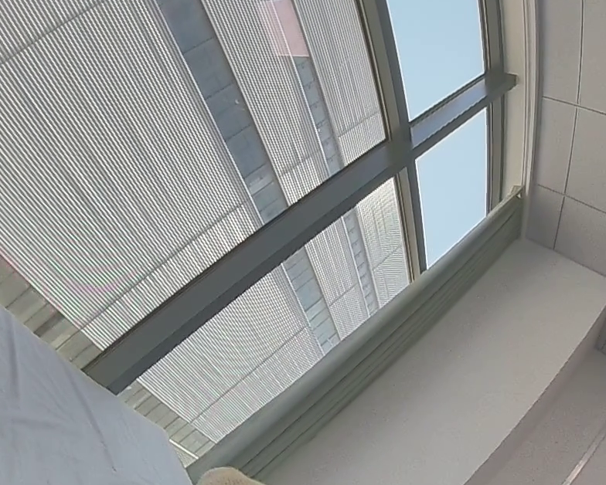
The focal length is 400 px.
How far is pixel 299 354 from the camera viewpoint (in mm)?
2013

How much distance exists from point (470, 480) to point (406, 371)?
0.719 metres

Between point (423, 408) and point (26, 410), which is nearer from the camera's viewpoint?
point (26, 410)

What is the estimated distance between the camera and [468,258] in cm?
237.9

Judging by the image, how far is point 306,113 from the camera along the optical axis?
5.136ft

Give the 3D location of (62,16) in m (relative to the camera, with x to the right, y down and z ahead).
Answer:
(-0.628, -0.631, 0.912)

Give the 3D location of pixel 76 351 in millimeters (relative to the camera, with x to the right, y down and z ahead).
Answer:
(-818, 374, 1277)

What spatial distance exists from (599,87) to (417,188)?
1.081 meters

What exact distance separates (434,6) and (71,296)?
1.979 m

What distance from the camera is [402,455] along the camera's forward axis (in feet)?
6.130

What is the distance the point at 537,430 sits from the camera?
2.370 metres

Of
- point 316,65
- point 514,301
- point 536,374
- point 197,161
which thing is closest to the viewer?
point 197,161

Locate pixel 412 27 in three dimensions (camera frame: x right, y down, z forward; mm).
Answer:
(496, -984, 1716)

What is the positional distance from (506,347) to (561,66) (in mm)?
1575

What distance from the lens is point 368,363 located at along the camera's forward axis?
209.4 cm

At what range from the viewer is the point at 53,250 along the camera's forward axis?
3.674 ft

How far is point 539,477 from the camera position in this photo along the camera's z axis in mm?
2149

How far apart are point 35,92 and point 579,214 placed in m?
2.773

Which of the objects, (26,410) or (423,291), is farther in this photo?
(423,291)

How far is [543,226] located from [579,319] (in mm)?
694

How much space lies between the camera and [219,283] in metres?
1.491

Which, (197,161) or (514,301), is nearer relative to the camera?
(197,161)

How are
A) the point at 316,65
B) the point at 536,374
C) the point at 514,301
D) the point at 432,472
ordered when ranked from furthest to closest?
the point at 514,301 > the point at 536,374 > the point at 432,472 > the point at 316,65
